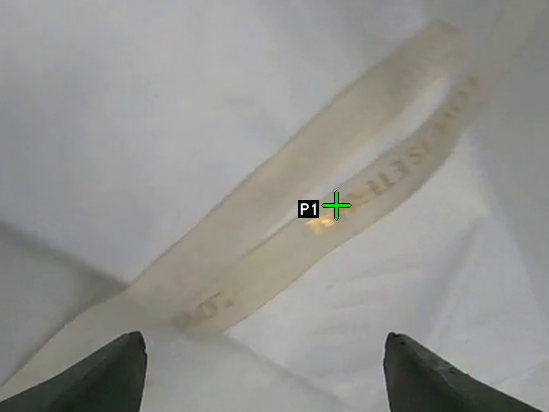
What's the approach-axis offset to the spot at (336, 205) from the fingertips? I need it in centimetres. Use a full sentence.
The approach depth from the fingertips to the spot at (336, 205) is about 14.3cm.

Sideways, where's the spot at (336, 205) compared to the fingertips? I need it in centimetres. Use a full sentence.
In the left-right direction, the spot at (336, 205) is displaced from the claw by 4.3cm right.

